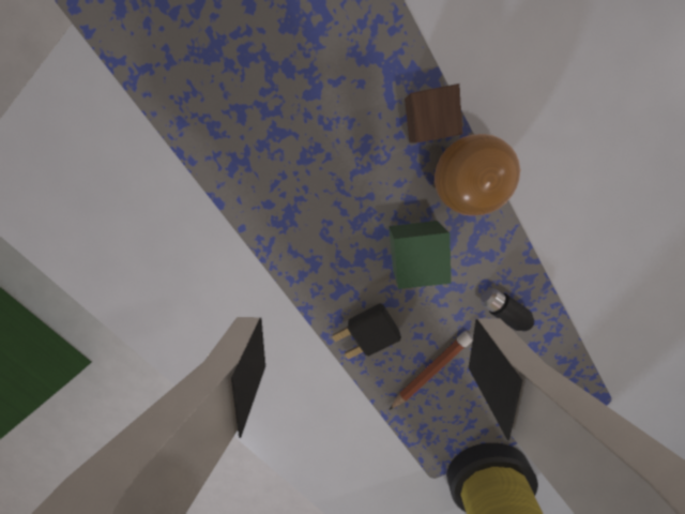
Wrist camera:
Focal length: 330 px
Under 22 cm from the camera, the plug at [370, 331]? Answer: Nope
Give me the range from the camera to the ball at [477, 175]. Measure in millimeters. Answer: 213 mm
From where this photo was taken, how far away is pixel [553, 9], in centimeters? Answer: 23.0 cm
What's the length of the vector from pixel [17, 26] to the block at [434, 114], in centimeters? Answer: 148.7 cm
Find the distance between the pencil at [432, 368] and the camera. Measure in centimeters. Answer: 31.6 cm
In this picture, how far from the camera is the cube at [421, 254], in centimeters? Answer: 24.8 cm
